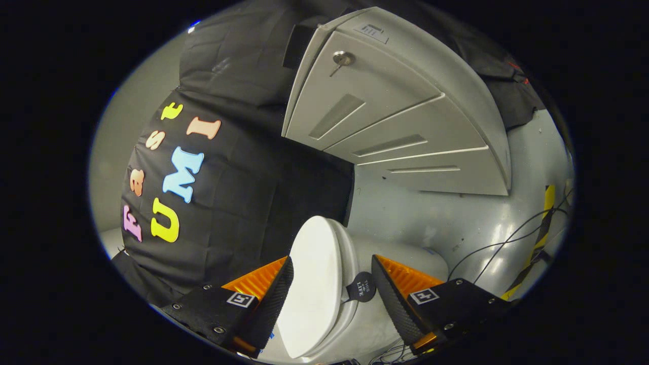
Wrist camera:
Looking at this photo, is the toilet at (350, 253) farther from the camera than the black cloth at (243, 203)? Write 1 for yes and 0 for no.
0

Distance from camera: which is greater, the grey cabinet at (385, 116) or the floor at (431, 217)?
the floor

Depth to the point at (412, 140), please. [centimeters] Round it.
24 cm

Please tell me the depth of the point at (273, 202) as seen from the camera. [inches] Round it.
41 in

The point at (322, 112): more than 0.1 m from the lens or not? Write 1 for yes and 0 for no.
1

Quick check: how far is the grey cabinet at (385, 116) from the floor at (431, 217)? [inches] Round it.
21 in

